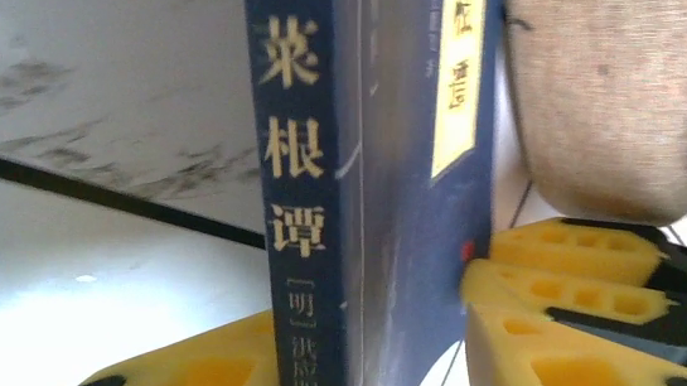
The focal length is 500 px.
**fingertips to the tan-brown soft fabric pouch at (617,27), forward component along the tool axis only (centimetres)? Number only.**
7.9

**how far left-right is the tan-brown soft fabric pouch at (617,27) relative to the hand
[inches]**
2.6 right

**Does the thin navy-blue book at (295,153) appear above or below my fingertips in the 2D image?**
above

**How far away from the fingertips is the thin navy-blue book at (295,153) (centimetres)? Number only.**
5.4

